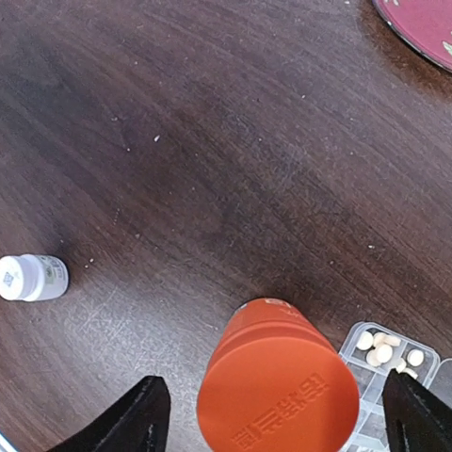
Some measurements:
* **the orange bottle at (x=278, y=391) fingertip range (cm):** 0.6
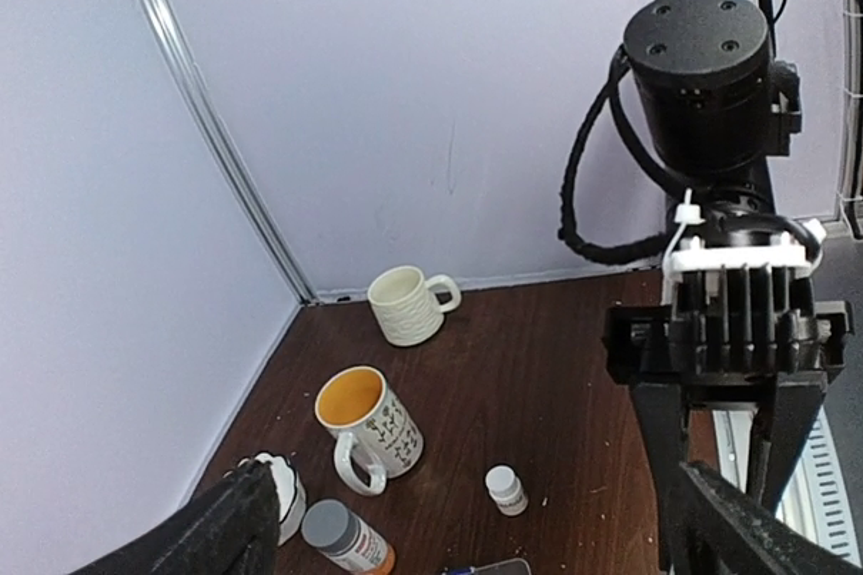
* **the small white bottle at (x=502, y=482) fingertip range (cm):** 37.7
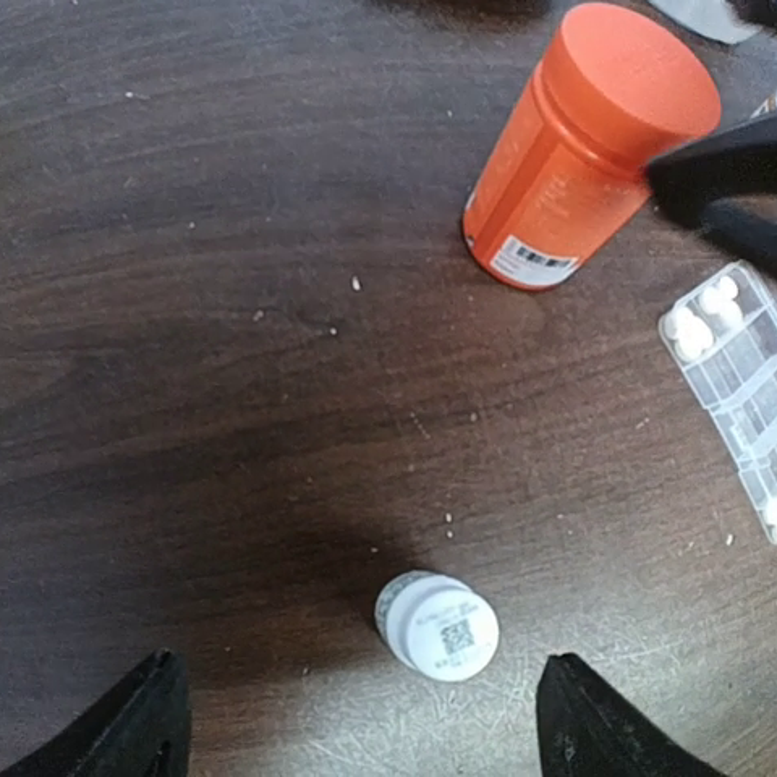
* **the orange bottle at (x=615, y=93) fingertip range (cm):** 14.7
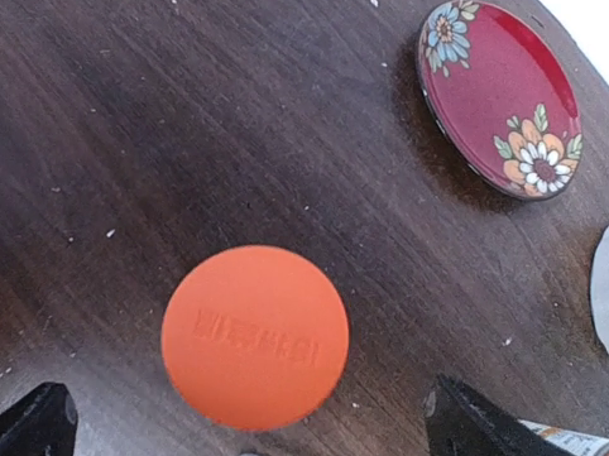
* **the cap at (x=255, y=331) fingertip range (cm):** 2.3
